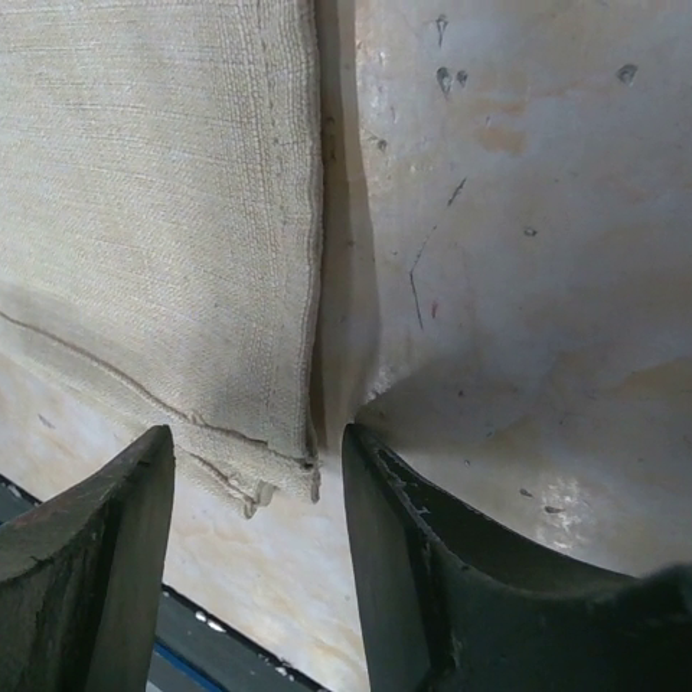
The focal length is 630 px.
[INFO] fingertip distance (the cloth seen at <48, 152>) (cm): 9.7
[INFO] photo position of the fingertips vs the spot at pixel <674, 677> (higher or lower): higher
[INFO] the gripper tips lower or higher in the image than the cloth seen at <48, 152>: lower
